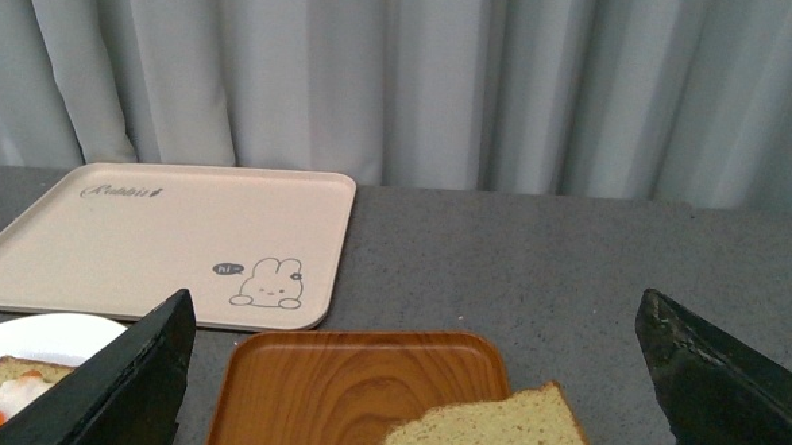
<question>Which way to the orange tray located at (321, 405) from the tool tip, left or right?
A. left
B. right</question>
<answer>A. left</answer>
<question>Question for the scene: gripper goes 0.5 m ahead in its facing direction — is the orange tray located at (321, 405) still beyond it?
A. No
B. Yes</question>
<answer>A. No</answer>
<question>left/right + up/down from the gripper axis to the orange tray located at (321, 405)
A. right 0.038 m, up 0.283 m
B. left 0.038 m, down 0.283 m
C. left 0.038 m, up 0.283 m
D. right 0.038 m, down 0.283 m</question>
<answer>B. left 0.038 m, down 0.283 m</answer>
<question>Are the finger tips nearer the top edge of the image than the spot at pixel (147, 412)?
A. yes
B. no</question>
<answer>A. yes</answer>
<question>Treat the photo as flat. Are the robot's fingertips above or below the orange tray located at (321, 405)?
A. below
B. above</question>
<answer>B. above</answer>
